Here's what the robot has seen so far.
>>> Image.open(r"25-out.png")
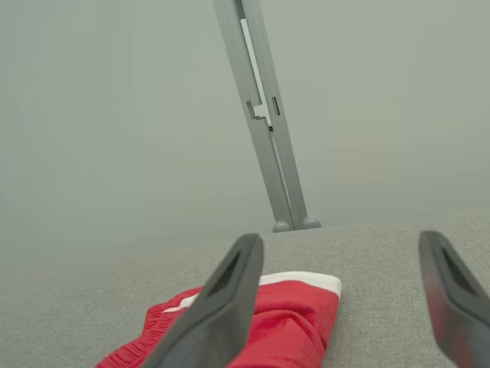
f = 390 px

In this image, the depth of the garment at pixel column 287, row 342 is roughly 240 millimeters.
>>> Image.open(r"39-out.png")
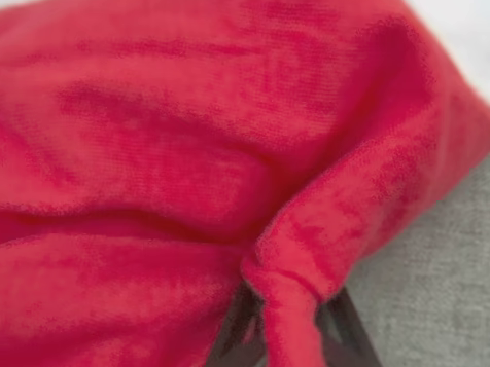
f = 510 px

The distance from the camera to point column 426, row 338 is 86 millimeters.
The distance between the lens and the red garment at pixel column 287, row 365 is 69 millimeters.
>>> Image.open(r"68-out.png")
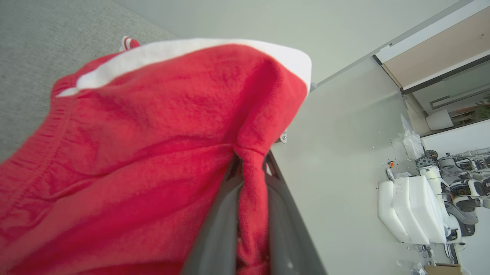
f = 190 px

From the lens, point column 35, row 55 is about 139 millimeters away.
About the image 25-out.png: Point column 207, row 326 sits 81 millimeters from the camera.
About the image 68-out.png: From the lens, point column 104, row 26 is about 184 millimeters away.
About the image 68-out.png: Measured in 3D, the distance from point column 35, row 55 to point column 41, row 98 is 38 millimeters.
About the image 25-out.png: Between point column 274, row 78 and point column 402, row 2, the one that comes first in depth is point column 402, row 2.
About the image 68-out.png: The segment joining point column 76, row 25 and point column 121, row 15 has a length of 53 millimeters.
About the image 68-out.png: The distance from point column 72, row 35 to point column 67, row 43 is 10 millimeters.
